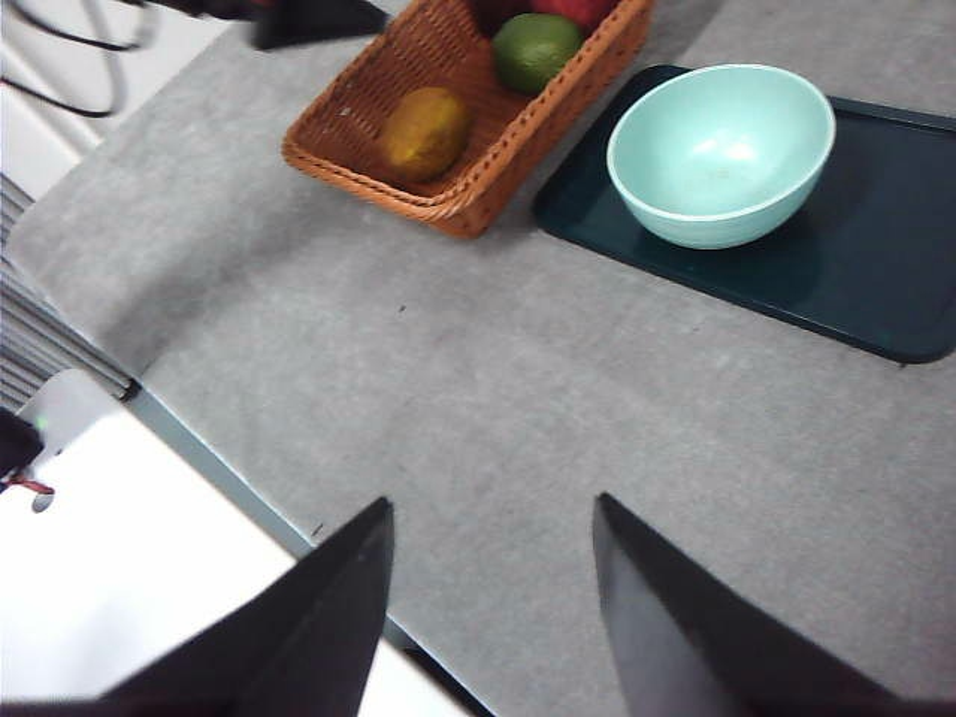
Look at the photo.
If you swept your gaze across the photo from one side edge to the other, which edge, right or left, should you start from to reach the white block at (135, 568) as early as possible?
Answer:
Left.
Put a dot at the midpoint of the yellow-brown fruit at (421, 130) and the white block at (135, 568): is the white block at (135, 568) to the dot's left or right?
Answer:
Left.
